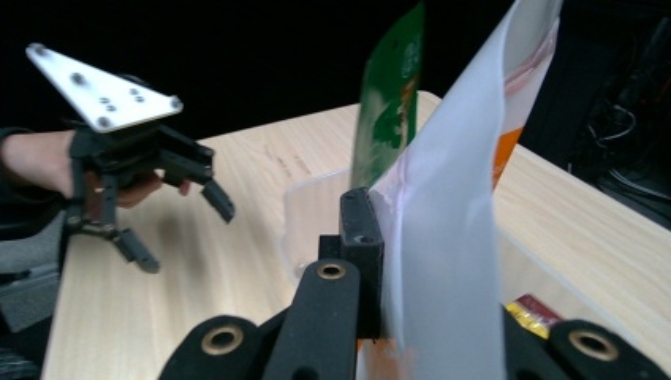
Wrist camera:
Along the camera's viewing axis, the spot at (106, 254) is 36.8 centimetres out.
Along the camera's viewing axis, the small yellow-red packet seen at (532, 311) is 16.8 centimetres out.
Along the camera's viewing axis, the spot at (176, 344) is 28.7 centimetres out.
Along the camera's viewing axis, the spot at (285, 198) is 30.1 centimetres out.
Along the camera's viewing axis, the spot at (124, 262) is 35.9 centimetres out.
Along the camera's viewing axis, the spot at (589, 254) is 35.3 centimetres out.
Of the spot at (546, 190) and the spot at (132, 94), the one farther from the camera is the spot at (546, 190).
